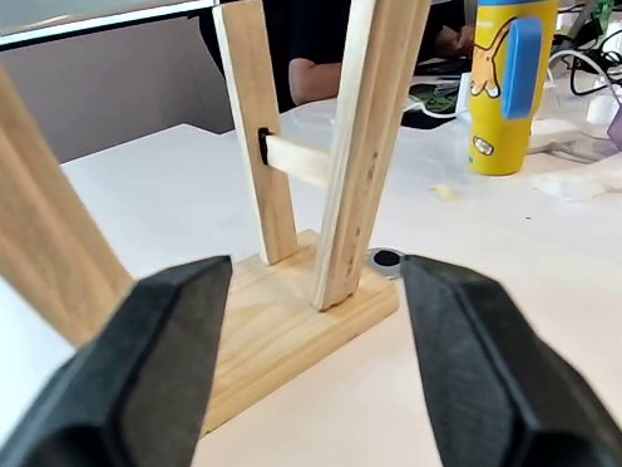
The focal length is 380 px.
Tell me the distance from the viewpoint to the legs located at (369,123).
7.9 inches

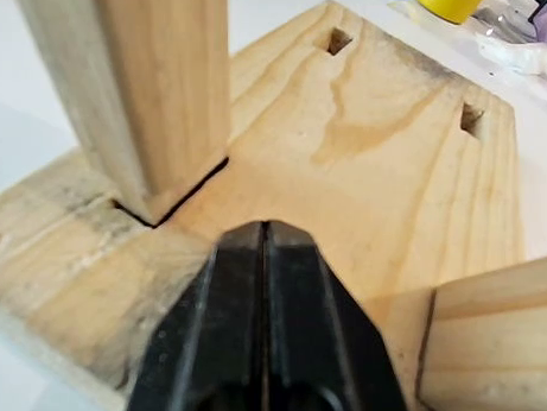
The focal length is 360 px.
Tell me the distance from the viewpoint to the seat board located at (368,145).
5.7 inches

